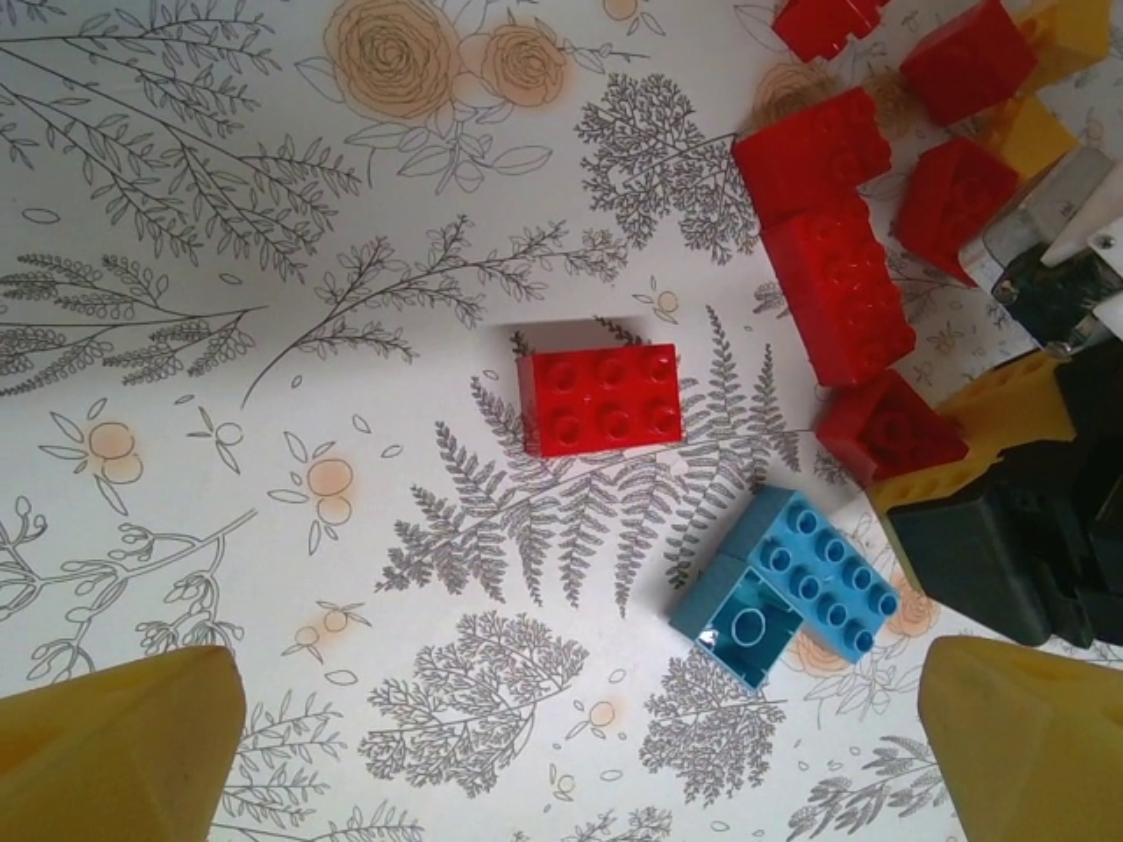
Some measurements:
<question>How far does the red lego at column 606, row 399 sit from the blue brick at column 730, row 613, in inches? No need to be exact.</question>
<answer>About 3in apart.</answer>
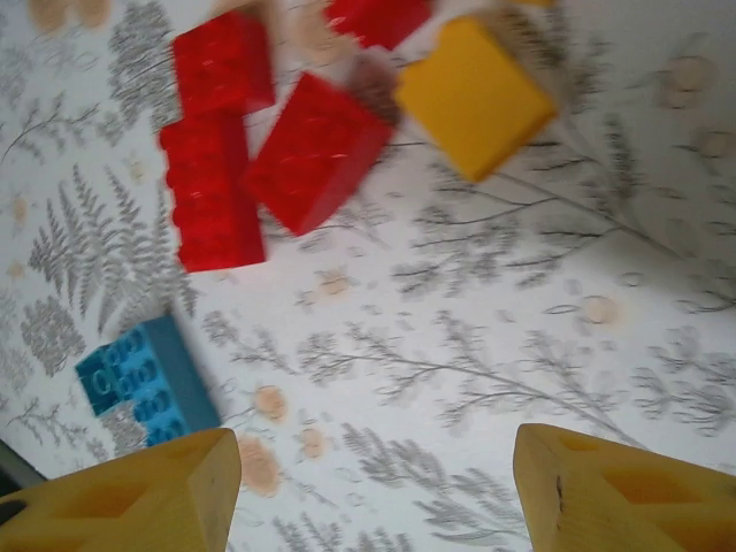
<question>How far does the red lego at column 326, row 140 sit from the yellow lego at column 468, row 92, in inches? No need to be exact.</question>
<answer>About 2in apart.</answer>
